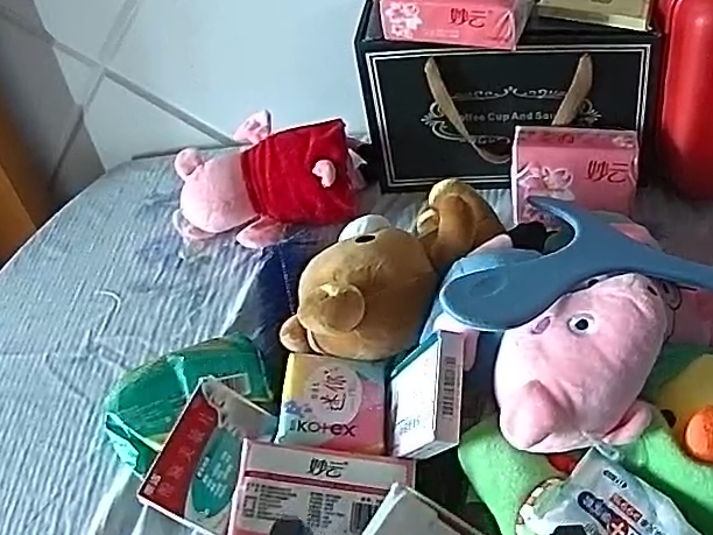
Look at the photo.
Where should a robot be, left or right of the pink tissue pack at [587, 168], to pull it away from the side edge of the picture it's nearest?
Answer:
Left.
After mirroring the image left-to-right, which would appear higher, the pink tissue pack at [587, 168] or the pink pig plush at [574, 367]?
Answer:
The pink tissue pack.
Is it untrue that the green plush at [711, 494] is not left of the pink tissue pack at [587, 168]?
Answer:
No.
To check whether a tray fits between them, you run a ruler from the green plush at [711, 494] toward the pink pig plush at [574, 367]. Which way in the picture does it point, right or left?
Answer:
Left.
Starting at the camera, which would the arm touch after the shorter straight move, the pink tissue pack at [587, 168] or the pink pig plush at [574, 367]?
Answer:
The pink pig plush.
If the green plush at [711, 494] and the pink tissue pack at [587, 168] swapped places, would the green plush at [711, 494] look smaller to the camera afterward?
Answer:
Yes.
